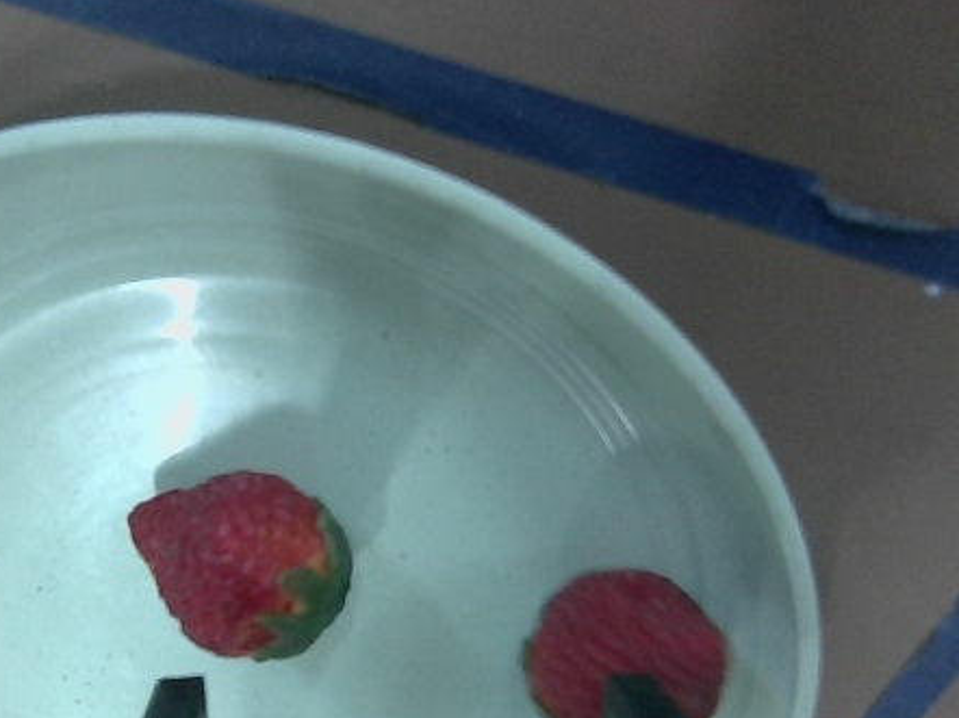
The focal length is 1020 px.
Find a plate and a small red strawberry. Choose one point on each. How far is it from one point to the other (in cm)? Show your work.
Plate: at (59, 322), depth ~ 16.5 cm
Small red strawberry: at (246, 556), depth ~ 16.0 cm
Offset across the image ~ 4.9 cm
Depth offset = 16.5 - 16.0 = 0.5 cm
Distance = sqrt(offset across the image**2 + depth offset**2) = sqrt(4.9**2 + 0.5**2) = 4.9 cm
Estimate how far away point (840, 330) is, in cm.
15.7
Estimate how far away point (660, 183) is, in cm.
14.9
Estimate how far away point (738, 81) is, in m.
0.140
